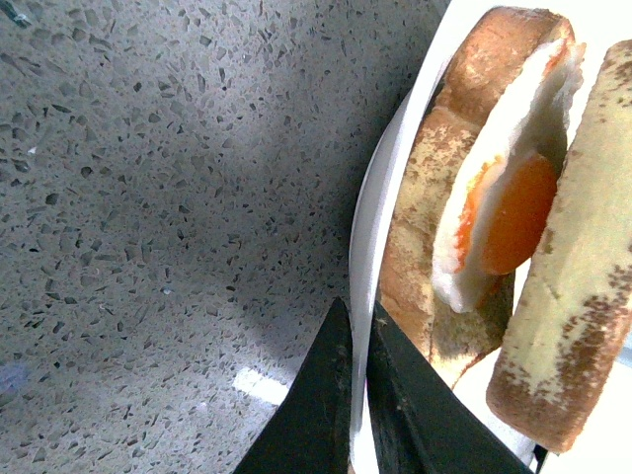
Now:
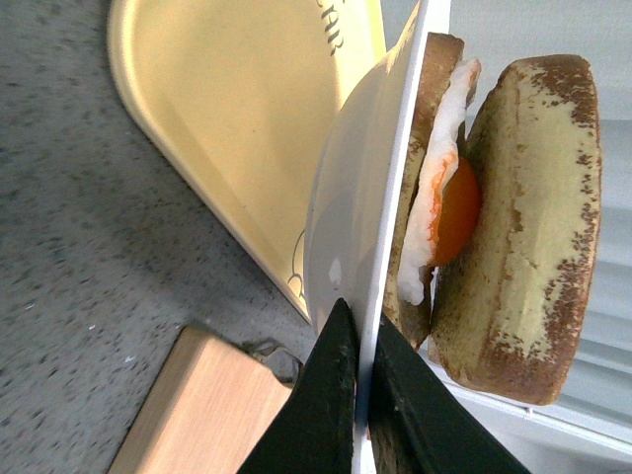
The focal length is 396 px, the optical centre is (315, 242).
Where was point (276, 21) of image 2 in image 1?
out of view
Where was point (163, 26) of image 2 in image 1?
out of view
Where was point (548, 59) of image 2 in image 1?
out of view
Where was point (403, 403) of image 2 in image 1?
on the gripper
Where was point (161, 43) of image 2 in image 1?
out of view
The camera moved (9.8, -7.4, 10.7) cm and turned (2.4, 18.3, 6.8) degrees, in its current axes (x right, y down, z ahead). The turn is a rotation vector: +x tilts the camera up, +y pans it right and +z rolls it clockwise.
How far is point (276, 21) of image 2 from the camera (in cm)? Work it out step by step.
Same point in image 1: out of view, so can't triangulate
Estimated depth ≈ 20.5 cm
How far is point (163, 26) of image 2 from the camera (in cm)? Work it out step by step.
Same point in image 1: out of view, so can't triangulate
Estimated depth ≈ 14.2 cm
